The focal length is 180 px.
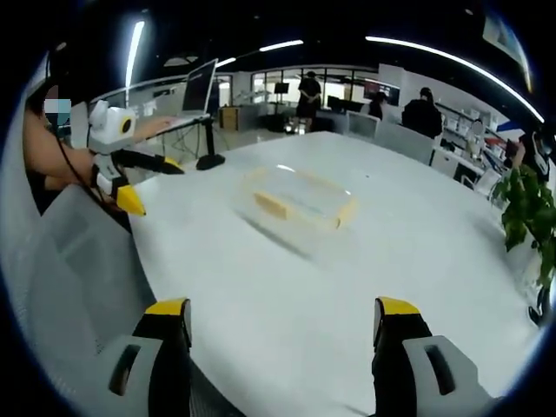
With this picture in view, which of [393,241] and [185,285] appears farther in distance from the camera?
[393,241]

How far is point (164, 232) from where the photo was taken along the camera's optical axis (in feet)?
0.962

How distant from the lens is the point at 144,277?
0.709 feet

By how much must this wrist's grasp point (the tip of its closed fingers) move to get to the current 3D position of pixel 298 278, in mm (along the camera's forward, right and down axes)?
(106, 13, 30)

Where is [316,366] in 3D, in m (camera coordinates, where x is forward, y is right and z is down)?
(0.137, 0.037, 0.155)

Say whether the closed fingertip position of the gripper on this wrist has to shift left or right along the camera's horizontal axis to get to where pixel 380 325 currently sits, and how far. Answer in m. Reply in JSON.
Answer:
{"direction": "right", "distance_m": 0.043}

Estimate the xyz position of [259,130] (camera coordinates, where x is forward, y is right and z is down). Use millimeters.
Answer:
(4749, -577, -2328)

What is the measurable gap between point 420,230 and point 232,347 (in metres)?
0.409

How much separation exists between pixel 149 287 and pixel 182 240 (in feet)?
0.334

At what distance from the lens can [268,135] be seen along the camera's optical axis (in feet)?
13.615

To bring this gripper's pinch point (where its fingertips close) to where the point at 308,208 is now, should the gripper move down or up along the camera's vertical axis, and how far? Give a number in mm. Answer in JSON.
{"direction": "up", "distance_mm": 66}

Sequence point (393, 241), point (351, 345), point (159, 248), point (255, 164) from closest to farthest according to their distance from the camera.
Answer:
point (351, 345), point (159, 248), point (393, 241), point (255, 164)

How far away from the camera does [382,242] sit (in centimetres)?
28.9

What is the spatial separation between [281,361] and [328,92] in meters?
5.749

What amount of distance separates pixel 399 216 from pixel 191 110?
88.4cm

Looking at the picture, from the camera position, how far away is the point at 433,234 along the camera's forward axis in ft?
1.005

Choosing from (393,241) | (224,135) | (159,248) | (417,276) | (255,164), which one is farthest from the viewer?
(224,135)

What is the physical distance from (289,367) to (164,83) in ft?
20.381

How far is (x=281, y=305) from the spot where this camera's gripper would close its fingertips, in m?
0.090

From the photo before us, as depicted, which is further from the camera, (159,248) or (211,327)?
(159,248)

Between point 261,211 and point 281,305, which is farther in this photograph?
point 261,211

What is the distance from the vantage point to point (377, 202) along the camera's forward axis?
1.320 feet

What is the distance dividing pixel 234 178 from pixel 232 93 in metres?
5.718

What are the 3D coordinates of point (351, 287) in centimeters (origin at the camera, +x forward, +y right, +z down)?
(22.0, 9.5, 9.8)

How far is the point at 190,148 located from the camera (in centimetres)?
95.3

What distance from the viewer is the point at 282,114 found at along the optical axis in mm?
4689

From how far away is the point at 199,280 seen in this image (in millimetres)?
222
